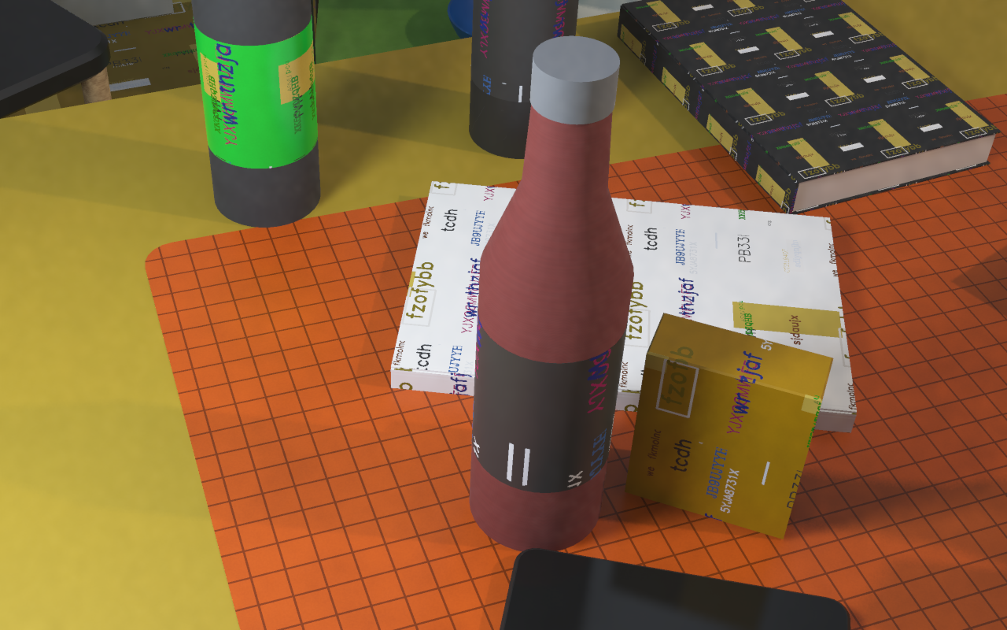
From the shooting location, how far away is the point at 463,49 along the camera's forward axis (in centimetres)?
92.0

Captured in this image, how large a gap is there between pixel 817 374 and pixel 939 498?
11.8 cm

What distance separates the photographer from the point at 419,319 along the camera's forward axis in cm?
69.8

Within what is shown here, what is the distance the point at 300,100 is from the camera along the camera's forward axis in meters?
0.73

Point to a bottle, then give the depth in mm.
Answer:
[552, 314], 515 mm

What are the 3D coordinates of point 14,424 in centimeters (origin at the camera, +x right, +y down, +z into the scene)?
(-22.9, 5.1, 65.1)

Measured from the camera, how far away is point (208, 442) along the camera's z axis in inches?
25.47

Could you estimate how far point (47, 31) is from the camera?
143.2 cm

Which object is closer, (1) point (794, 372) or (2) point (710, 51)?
(1) point (794, 372)

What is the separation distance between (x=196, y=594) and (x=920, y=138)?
0.50 m

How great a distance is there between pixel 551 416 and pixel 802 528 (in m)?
0.15

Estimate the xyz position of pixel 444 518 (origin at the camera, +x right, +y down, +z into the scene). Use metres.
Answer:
(-0.026, 0.091, 0.620)

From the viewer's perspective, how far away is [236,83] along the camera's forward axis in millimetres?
707

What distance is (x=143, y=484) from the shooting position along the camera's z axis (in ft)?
2.06

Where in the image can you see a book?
(806, 96)

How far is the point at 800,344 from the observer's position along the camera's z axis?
2.286 ft

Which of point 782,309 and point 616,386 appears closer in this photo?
point 616,386

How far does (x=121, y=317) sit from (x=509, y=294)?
0.27 m

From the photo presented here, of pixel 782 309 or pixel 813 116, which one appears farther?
pixel 813 116
